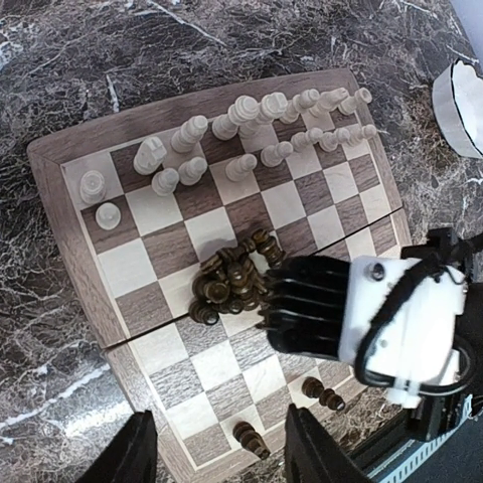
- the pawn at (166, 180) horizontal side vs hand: left
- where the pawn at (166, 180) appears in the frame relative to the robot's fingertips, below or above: above
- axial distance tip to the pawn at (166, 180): 13.7 centimetres
